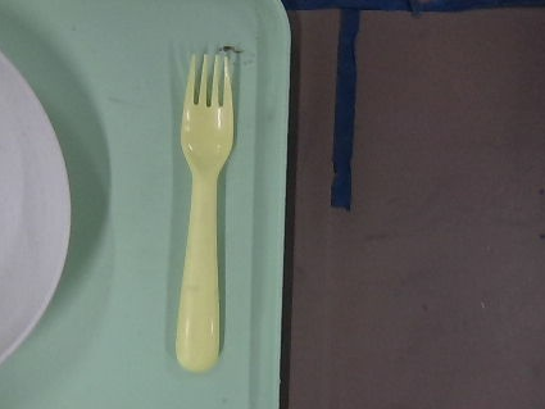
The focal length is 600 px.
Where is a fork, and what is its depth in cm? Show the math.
Position in the image: (208, 113)
Edges: (201, 371), (208, 56)
Apparent size = sqrt((208 - 201)**2 + (371 - 56)**2) = 315 px
Physical size ~ 15.8 cm
Distance = focal length * physical size / apparent size = 600 * 15.8 / 315 = 30.1 cm
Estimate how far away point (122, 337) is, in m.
0.304
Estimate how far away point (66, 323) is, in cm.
30.2
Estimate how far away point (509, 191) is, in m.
0.304
